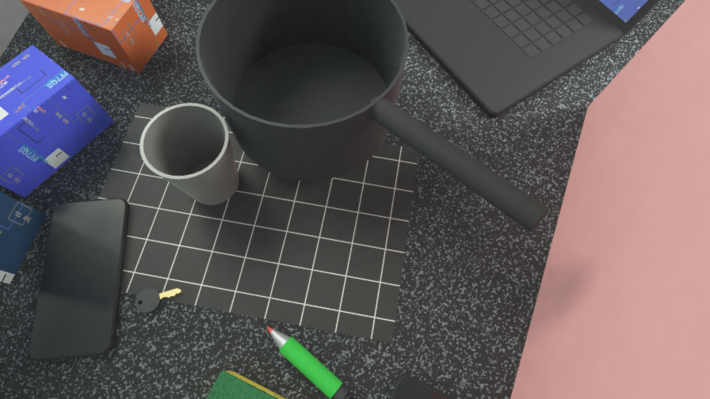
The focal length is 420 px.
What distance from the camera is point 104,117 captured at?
1.569 feet

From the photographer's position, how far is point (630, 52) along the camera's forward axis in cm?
54.9

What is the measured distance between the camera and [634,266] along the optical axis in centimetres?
28.1

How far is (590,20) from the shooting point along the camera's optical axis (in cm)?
55.1

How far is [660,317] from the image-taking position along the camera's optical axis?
0.24m

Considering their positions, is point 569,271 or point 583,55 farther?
point 583,55

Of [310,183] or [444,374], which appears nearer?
[444,374]

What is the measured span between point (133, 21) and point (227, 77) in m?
0.12

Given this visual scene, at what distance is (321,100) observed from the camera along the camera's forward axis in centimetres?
50.5

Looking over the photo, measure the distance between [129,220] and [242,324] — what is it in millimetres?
167

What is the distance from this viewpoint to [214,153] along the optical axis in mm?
462

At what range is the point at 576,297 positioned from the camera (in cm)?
34.4

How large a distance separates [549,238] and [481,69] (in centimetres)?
21.9

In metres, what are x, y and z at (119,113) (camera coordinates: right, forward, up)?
(-0.277, 0.498, 0.101)

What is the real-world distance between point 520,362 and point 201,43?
0.43 m

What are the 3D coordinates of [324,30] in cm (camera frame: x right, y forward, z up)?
(-3.7, 51.7, 20.7)

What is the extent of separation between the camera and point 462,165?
1.094 feet

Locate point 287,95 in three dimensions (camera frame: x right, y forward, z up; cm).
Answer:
(-8.1, 50.7, 12.5)

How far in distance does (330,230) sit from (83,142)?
0.974 ft

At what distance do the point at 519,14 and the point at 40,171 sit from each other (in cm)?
59.9

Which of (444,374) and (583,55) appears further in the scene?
(583,55)
